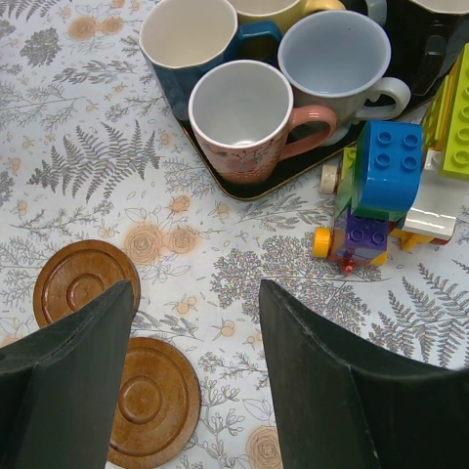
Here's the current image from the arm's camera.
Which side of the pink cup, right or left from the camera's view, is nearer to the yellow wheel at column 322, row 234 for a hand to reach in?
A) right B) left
A
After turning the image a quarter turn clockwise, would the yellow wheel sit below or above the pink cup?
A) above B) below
B
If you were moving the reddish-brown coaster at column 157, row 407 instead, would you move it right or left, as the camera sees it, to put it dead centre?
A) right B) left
A
